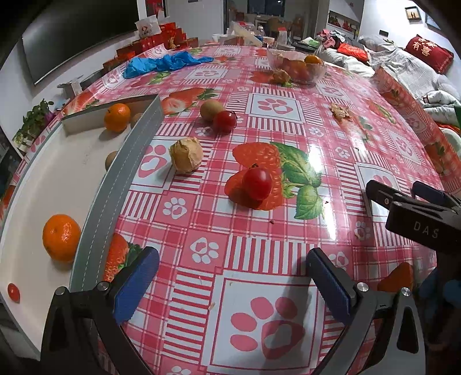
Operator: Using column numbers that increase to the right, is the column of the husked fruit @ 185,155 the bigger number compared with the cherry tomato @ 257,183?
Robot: no
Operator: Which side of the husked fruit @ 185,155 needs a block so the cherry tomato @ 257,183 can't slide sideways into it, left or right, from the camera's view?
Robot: right
